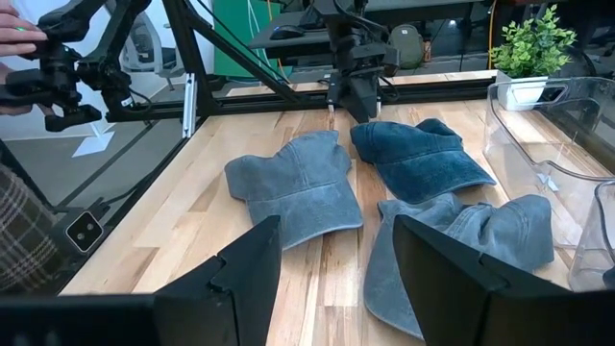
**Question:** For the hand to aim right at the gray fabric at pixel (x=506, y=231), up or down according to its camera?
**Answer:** Down

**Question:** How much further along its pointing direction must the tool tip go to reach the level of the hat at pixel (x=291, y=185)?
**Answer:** 28.3 centimetres

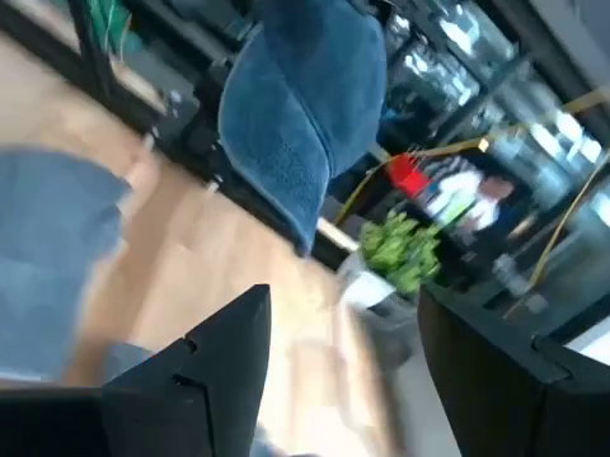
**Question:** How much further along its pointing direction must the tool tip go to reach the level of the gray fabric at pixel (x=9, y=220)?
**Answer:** 14.4 centimetres

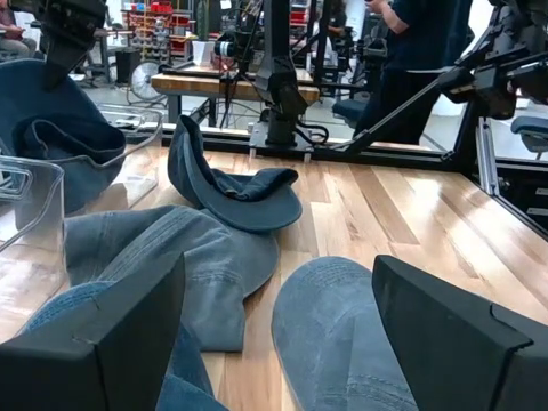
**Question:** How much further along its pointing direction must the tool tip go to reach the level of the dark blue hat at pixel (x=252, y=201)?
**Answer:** 36.6 centimetres

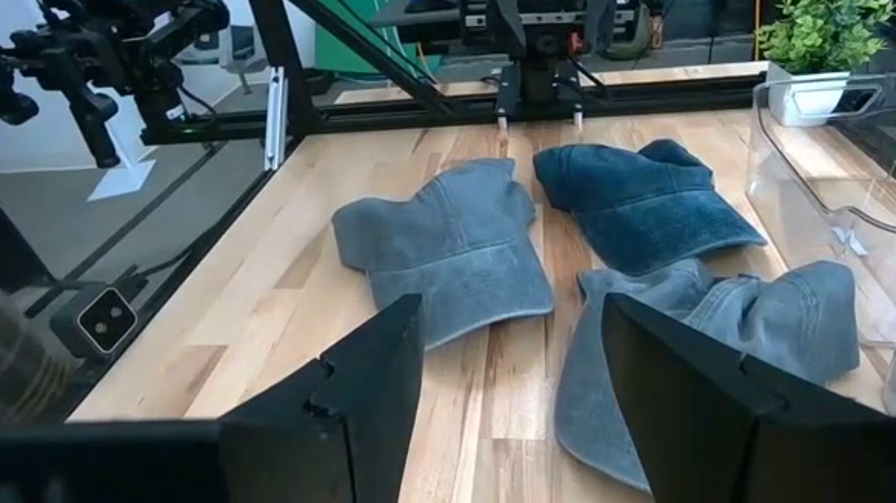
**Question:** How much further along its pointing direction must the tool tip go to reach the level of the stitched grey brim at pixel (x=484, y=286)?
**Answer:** 24.7 centimetres

